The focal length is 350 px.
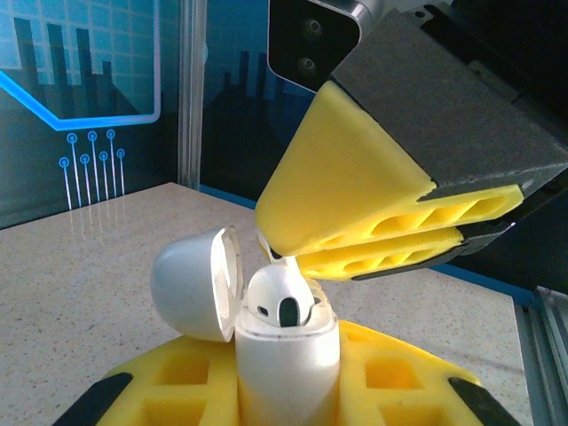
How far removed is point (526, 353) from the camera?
1.409 ft

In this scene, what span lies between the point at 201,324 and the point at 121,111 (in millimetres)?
686

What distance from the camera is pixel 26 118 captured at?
51.1cm

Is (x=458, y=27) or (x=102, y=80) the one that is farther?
(x=102, y=80)

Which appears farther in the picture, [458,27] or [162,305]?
[458,27]

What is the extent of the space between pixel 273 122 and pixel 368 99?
646 mm

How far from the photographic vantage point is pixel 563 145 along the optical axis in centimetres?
7.4

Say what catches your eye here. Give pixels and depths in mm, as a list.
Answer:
- case (286, 364): 58 mm

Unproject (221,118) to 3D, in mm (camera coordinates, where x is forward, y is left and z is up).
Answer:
(759, 137, 207)

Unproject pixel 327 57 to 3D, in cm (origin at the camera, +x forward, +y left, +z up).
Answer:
(14.8, -1.8, 6.7)

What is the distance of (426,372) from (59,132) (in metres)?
0.652

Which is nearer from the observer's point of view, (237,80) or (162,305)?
(162,305)

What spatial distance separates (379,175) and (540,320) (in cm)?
57.3

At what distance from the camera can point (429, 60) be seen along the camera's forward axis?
8.3cm

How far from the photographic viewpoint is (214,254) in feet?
0.209

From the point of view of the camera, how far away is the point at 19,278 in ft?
1.376

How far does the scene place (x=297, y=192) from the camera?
3.19 inches

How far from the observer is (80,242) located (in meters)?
0.512
